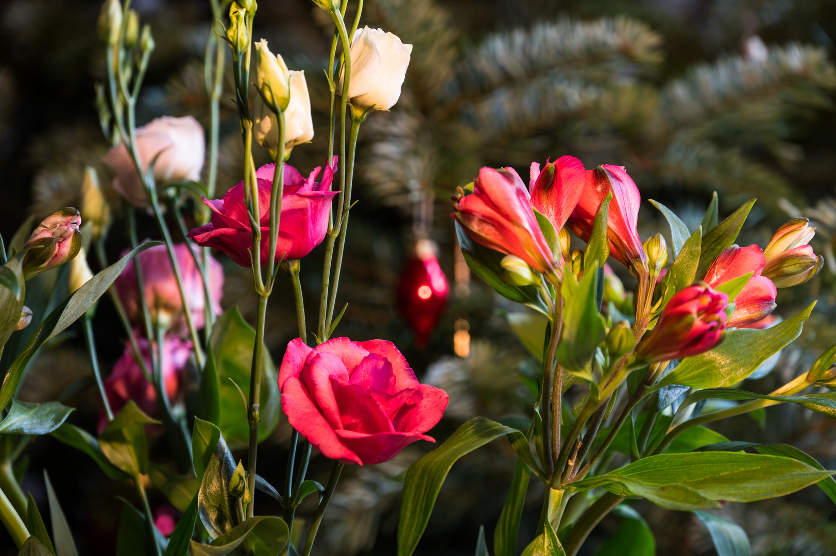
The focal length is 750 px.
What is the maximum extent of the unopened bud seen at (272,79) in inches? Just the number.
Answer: 1.2
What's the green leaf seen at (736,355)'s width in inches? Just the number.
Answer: 0.8
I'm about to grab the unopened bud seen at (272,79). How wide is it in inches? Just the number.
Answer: 0.5
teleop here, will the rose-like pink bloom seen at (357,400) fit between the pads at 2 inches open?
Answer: no
